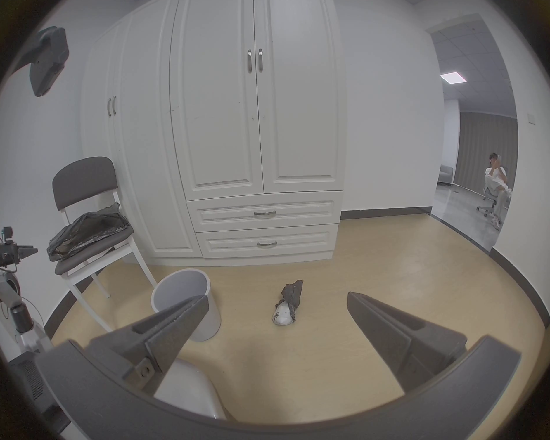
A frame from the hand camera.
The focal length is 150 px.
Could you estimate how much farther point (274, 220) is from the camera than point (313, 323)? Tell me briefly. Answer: About 216mm.
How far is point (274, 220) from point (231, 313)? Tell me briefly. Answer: Around 495mm, point to point.
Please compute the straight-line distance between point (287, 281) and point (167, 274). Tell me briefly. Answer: roughly 765mm
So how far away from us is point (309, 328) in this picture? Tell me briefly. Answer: 533mm or so.
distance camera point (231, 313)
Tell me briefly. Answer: Depth: 611mm.
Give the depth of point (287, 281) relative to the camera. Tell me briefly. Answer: Close to 776mm.
